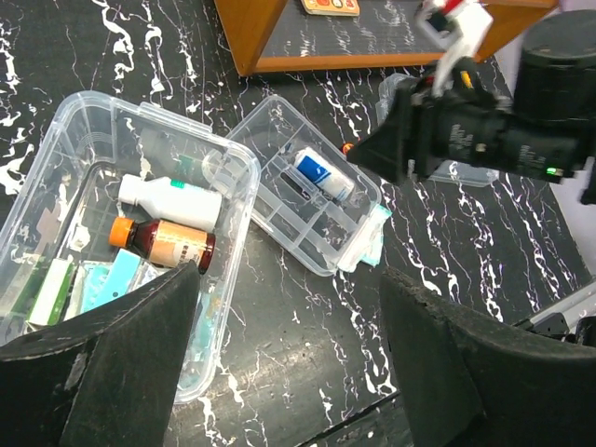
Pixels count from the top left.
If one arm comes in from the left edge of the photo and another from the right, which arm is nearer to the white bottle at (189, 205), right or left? left
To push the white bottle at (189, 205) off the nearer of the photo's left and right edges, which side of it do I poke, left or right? right
